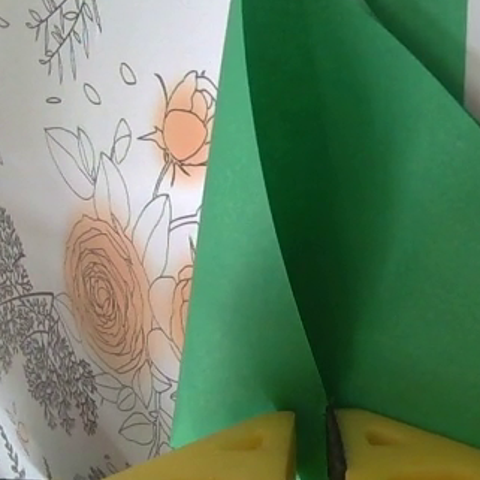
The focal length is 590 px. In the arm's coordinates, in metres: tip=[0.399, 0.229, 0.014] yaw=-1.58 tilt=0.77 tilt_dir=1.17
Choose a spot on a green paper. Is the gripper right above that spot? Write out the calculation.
Green paper: at (386, 266)
Spot straight below the gripper: (316, 435)
Offset right in the image: about 0.015 m
Offset up in the image: about 0.031 m
Image right, in the arm's axes = (cos(yaw), sin(yaw)) = (cos(-1.58), sin(-1.58)) = (-0.009, -1.000)
Image up, in the arm's axes = (-sin(yaw), cos(yaw)) = (1.000, -0.009)
Move = offset right * image right + offset up * image up = 0.015 * (-0.009, -1.000) + 0.031 * (1.000, -0.009) = (0.031, -0.015) m
Goal = tip + move = (0.399, 0.229) + (0.031, -0.015) = (0.430, 0.214) m
Length of the move = sqrt(0.031^2 + (-0.015)^2) = 0.034 m
Lined up (within 0.02 m)? 0.034 >= 0.02, so no
